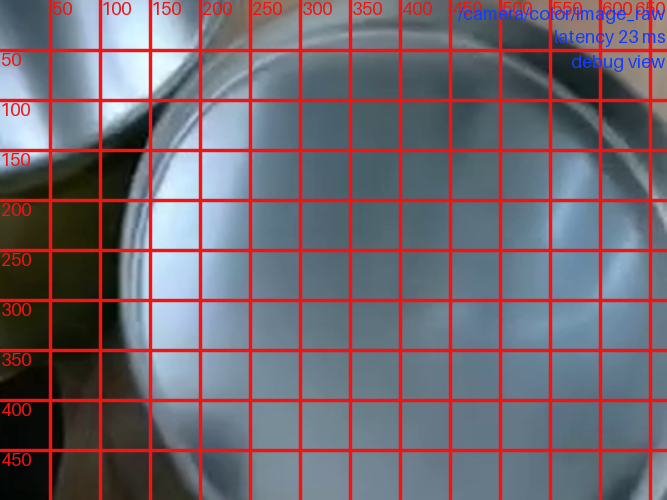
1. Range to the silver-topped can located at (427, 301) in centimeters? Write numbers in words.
nine centimetres
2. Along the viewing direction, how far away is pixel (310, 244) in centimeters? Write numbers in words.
nine centimetres
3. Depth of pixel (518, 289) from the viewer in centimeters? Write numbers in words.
nine centimetres
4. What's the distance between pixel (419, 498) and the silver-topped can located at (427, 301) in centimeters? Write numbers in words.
two centimetres
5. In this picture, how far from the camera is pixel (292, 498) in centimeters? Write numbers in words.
eight centimetres
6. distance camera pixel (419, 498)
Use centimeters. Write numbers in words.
eight centimetres
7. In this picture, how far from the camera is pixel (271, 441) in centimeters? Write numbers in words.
eight centimetres
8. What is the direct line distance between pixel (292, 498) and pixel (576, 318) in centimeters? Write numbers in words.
four centimetres
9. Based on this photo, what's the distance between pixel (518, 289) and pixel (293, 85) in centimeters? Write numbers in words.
three centimetres
